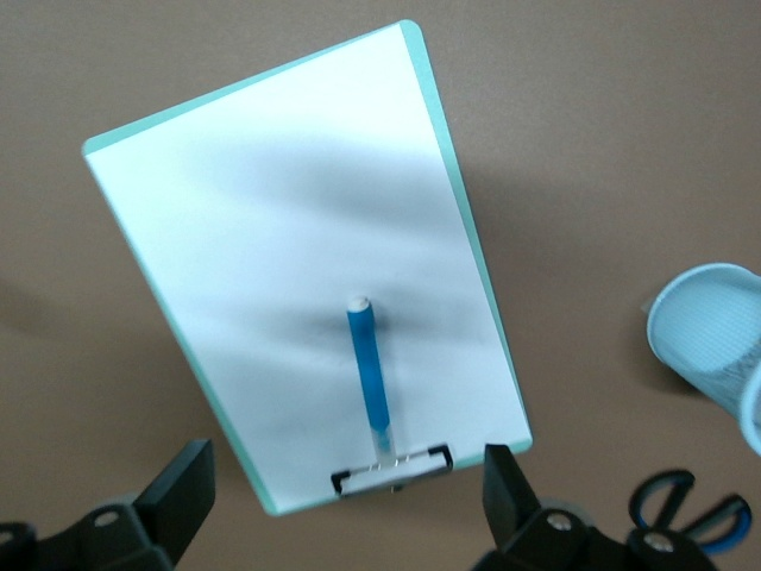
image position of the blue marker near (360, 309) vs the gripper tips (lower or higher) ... higher
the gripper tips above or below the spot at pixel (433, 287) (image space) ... below
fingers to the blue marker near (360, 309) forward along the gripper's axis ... 14.9 cm
